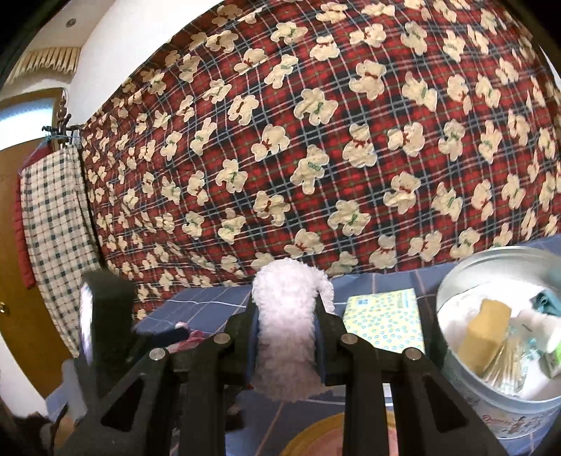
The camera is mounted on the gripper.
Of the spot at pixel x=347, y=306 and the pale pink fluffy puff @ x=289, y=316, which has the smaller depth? pale pink fluffy puff @ x=289, y=316
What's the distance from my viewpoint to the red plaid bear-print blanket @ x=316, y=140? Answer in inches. 13.2
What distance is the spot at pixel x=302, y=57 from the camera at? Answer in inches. 11.5
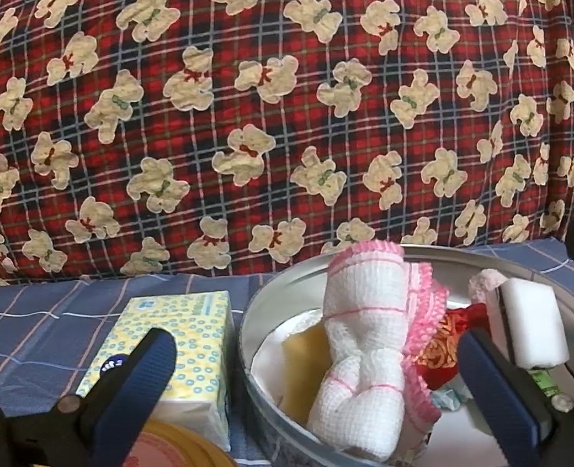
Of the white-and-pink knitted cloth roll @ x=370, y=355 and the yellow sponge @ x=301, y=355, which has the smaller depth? white-and-pink knitted cloth roll
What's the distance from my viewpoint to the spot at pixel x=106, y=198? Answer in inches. 14.8
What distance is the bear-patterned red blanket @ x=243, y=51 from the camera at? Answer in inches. 13.6
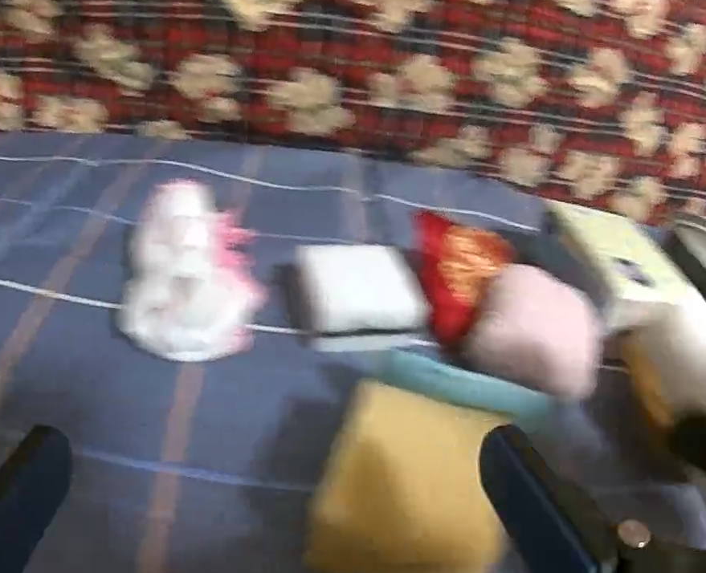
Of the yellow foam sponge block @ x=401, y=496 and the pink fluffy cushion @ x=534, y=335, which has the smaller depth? yellow foam sponge block
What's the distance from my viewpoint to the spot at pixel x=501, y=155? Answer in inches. 19.8
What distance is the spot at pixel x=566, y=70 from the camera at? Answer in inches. 17.4
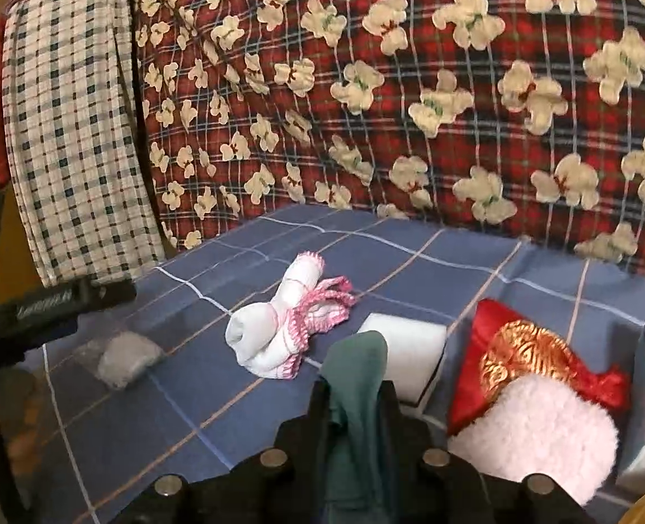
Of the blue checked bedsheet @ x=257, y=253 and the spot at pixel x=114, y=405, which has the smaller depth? spot at pixel x=114, y=405
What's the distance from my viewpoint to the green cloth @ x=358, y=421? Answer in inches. 4.0
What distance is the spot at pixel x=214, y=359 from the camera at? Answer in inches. 9.9
